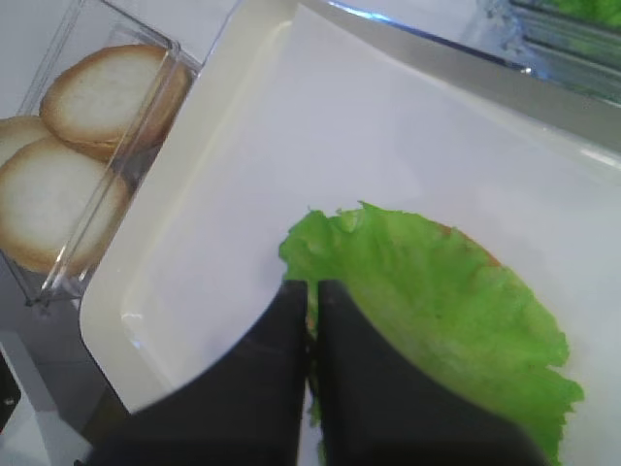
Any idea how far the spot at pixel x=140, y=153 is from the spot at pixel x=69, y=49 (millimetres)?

134 millimeters

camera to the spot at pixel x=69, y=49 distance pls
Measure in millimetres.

364 millimeters

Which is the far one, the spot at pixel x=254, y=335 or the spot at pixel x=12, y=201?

the spot at pixel x=12, y=201

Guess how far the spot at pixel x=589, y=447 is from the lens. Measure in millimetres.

173 millimeters

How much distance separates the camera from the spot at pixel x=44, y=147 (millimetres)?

317 millimeters

